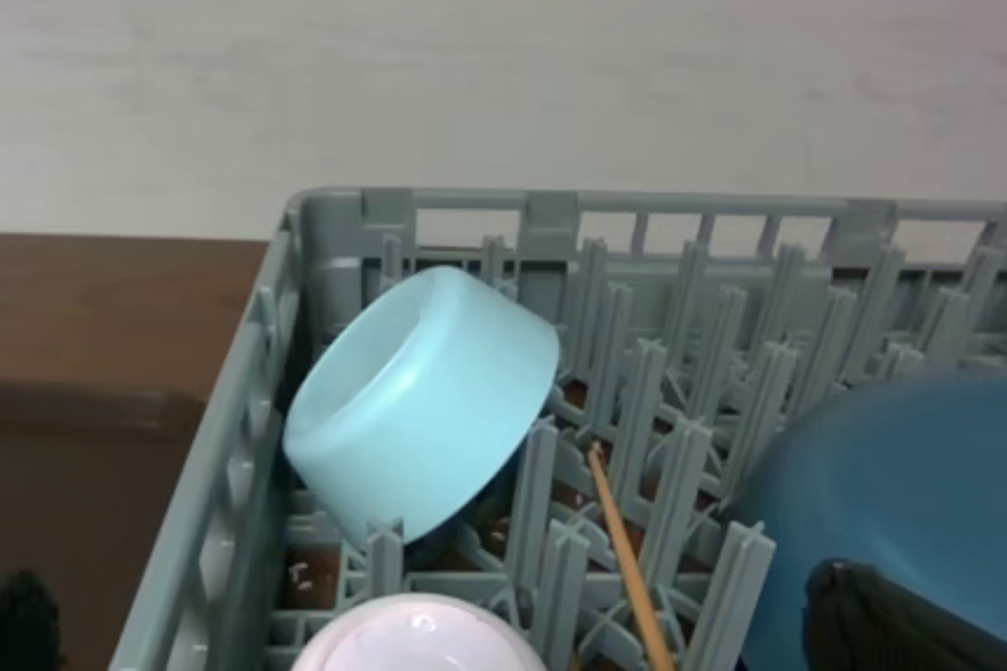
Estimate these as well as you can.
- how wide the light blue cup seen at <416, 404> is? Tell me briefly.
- Somewhere near 10.2 cm.
